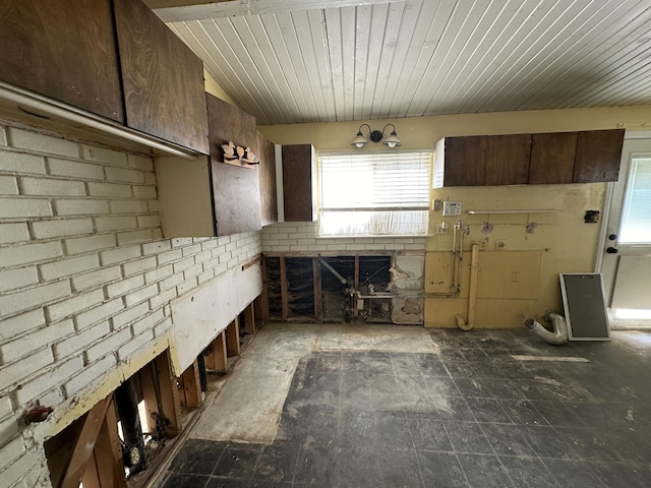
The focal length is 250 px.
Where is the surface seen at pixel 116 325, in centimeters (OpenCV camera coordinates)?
(-107, 42, 129)

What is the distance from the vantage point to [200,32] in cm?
160

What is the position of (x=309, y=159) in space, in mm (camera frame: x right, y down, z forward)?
(-179, -966, 2863)

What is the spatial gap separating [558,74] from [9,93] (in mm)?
3350

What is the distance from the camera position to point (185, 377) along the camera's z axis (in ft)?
6.64

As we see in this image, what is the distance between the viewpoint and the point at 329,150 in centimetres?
325

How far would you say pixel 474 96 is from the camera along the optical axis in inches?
101

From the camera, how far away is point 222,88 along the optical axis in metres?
2.29

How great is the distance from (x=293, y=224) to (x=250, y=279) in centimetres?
91

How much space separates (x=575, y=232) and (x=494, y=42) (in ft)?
8.77

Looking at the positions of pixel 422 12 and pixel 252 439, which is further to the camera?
pixel 252 439

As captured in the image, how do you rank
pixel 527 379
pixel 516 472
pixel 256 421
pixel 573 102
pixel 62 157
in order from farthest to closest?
pixel 573 102
pixel 527 379
pixel 256 421
pixel 516 472
pixel 62 157

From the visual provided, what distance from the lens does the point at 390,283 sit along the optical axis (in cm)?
342

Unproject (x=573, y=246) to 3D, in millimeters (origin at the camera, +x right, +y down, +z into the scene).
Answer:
(3078, 32, 3129)

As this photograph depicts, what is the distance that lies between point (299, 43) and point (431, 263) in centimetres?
277

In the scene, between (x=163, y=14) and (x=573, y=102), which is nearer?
(x=163, y=14)

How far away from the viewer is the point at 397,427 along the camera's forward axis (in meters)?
1.84

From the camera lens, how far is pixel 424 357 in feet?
8.82

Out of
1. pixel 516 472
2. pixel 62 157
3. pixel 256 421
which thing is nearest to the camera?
pixel 62 157

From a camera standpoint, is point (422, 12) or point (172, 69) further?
point (422, 12)

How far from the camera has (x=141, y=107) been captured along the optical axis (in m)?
0.96

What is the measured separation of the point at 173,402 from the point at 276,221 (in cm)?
182

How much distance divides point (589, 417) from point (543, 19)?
277cm
